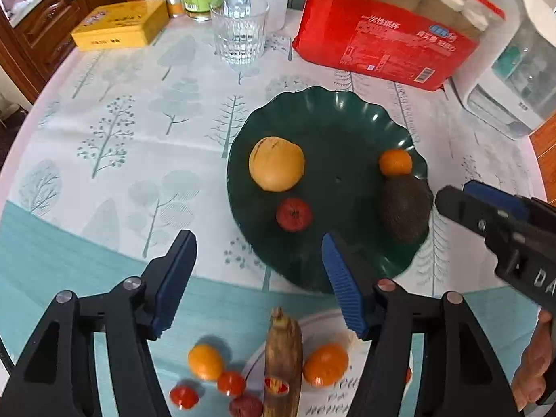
Prompt: Does the yellow fruit located at (276,162) measure less than 3.2 inches in width?
Response: yes

Prompt: Relative to the yellow fruit located at (276,162), tell me if the avocado is right or left in the image.
Response: right

Prompt: If the green plate located at (341,133) had to go to where the avocado located at (406,196) is, what would the move be in the camera's left/right, up/down and forward/back directions? I need it in inches. A rough figure will do. Positive means left and down and forward.
Response: [-2, 3, -3]

